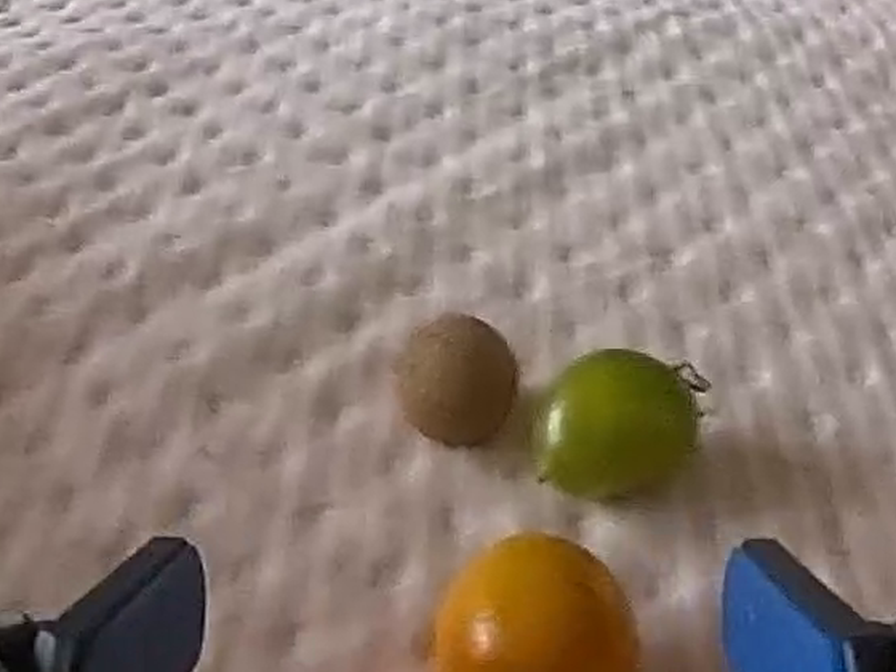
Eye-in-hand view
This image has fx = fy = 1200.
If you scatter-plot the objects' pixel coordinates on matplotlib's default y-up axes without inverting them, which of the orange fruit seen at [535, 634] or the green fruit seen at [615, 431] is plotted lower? the green fruit
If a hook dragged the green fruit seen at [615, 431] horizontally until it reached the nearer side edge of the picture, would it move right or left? right
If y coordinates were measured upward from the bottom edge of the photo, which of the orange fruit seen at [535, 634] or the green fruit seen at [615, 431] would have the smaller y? the orange fruit
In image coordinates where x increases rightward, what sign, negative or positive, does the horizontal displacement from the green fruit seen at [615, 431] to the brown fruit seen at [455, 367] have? negative
